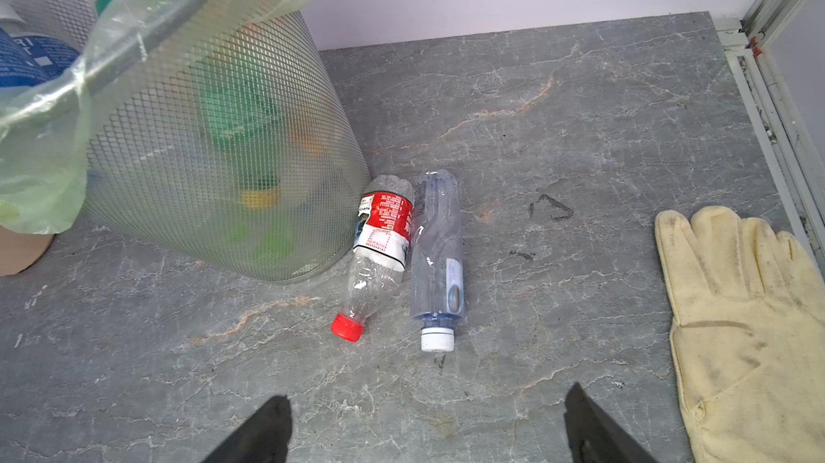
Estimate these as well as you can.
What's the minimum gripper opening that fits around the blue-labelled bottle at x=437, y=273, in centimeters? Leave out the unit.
5.2
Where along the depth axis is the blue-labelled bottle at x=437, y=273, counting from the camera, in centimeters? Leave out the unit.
32.3
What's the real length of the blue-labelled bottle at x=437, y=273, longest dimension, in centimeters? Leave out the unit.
18.1
